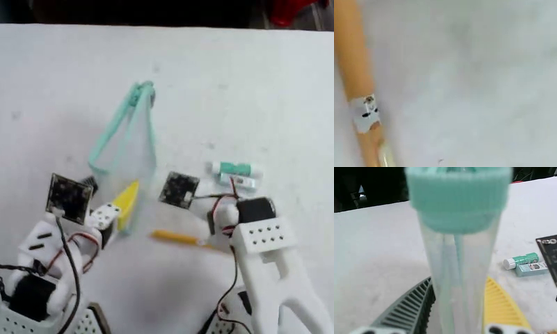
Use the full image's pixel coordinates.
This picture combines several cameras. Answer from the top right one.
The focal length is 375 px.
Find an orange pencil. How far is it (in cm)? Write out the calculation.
Pixel: (346, 38)
Edges: (336, 58), (366, 51)
Apparent size = √((366 − 336)² + (58 − 51)²) = 31 px
Physical size ≈ 1.1 cm
Depth = focal length × physical size ÷ apparent size = 375 × 1.1 ÷ 31 = 13.3 cm
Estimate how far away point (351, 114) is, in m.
0.15
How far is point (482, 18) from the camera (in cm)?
14.2
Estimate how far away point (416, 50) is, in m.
0.14
